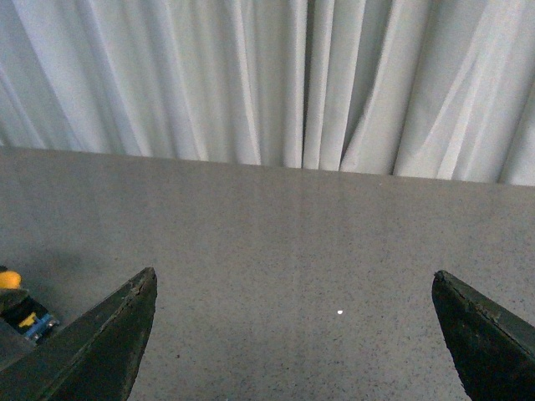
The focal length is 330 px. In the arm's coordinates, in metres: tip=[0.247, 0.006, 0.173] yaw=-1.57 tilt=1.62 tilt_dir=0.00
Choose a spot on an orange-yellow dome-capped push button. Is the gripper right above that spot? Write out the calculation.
Orange-yellow dome-capped push button: at (10, 279)
Where the gripper would land: below the image
Error right in the image ≈ -0.265 m
Error up in the image ≈ 0.175 m
Image right, in the arm's axes = (cos(yaw), sin(yaw)) = (cos(-1.57), sin(-1.57)) = (0.001, -1.000)
Image up, in the arm's axes = (-sin(yaw), cos(yaw)) = (1.000, 0.001)
Move = error right × image right + error up × image up = -0.265 × (0.001, -1.000) + 0.175 × (1.000, 0.001) = (0.175, 0.265) m
Target = tip + move = (0.247, 0.006) + (0.175, 0.265) = (0.422, 0.271) m
Distance to move = √(0.175² + 0.265²) = 0.318 m
Lined up (within 0.02 m)? 0.318 ≥ 0.02, so no
